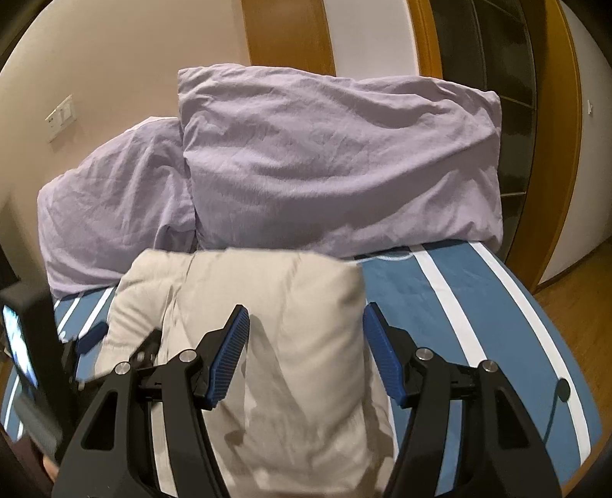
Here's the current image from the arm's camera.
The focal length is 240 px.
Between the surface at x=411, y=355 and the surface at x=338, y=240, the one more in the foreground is the surface at x=411, y=355.
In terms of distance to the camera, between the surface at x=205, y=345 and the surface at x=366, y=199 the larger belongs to the surface at x=366, y=199.
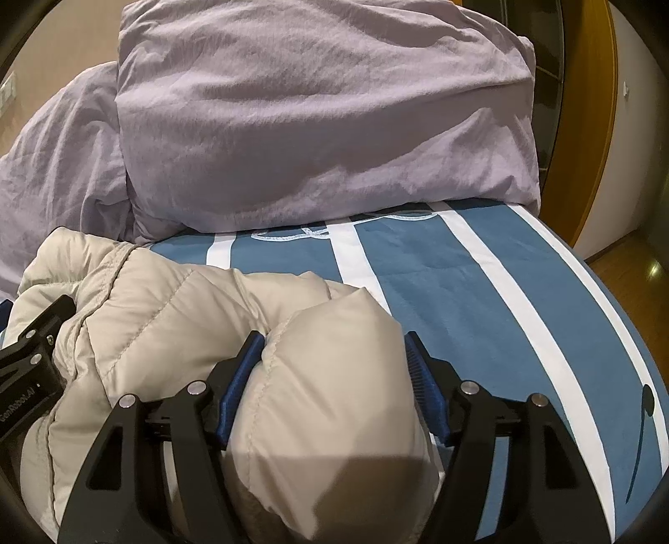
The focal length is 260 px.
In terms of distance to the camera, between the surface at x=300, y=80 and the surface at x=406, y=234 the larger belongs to the surface at x=406, y=234.
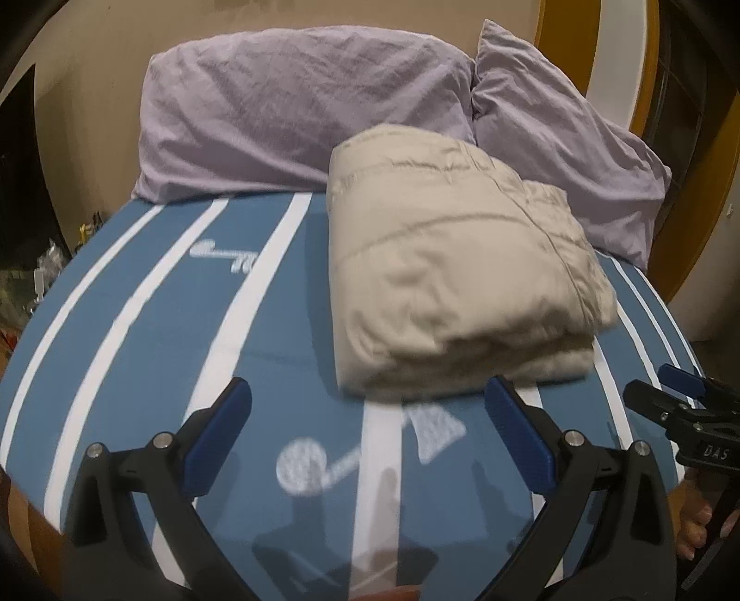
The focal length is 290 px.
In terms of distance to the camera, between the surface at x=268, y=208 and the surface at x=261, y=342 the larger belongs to the surface at x=268, y=208.
